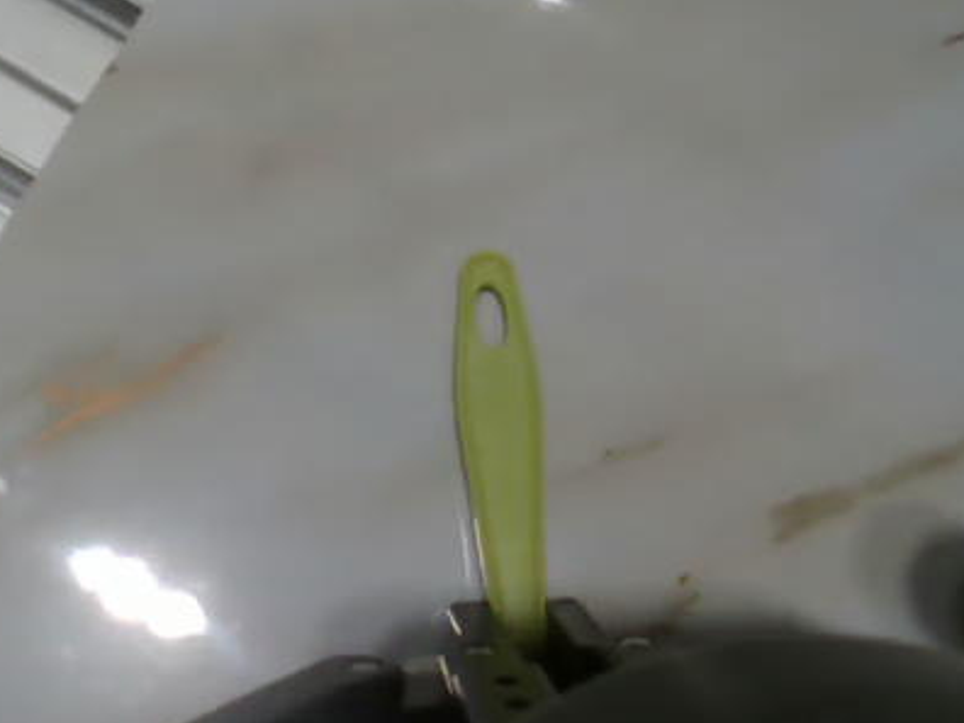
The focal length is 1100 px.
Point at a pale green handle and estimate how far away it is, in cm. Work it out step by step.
Pixel: (495, 380)
Opposite edges: (464, 454), (542, 448)
Apparent span = sqrt((542 - 464)**2 + (454 - 448)**2) = 78 px
Actual span ~ 1.5 cm
Depth = focal length * actual span / apparent span = 1100 * 1.5 / 78 = 21.2 cm
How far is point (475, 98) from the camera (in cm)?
24.2
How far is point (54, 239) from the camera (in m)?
0.229
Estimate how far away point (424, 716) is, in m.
0.135
